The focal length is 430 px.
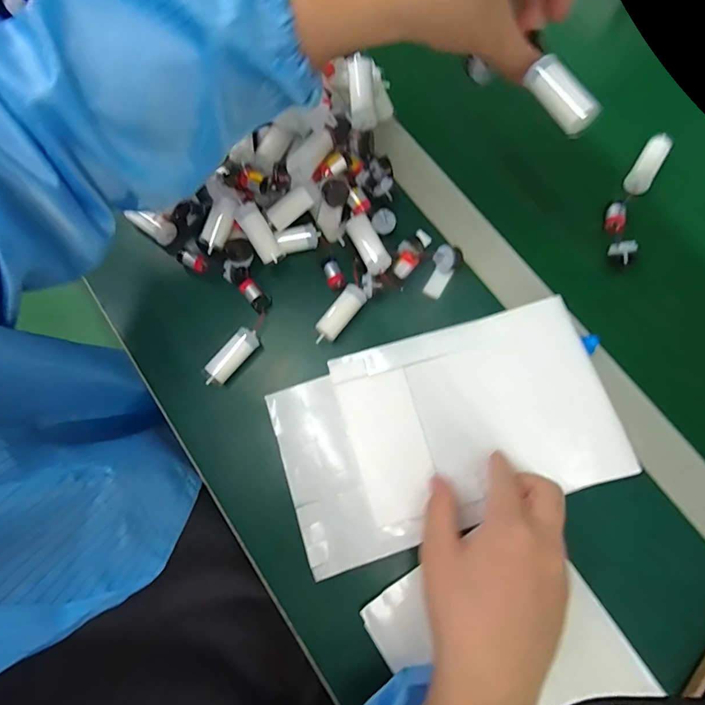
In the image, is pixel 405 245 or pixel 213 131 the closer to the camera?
pixel 213 131

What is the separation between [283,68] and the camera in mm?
235

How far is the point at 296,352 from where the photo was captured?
15.06 inches

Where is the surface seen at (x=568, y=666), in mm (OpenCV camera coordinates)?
(131, 191, 255)

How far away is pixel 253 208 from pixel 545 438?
0.302 metres

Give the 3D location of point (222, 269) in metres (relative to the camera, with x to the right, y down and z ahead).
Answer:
(-0.115, -0.073, 0.380)

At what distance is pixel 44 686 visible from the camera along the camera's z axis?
6.55 inches

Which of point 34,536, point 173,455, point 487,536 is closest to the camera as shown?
point 34,536

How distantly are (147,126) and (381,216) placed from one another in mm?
200

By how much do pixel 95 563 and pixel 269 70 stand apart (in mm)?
269

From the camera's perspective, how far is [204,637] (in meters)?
0.273

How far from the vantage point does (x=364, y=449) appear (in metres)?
0.347

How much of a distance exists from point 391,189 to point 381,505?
275 mm

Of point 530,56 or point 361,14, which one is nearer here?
point 361,14

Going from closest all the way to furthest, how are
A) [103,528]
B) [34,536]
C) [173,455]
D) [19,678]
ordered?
[19,678] → [34,536] → [103,528] → [173,455]

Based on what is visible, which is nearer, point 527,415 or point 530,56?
point 530,56

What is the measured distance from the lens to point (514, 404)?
1.160ft

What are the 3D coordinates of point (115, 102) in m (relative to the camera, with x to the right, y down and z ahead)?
(-0.129, -0.137, 0.237)

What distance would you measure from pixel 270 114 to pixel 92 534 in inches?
10.90

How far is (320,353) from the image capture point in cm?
38.3

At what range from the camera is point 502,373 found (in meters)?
0.360

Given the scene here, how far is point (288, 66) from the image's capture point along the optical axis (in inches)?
9.31

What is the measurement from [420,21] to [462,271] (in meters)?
0.186
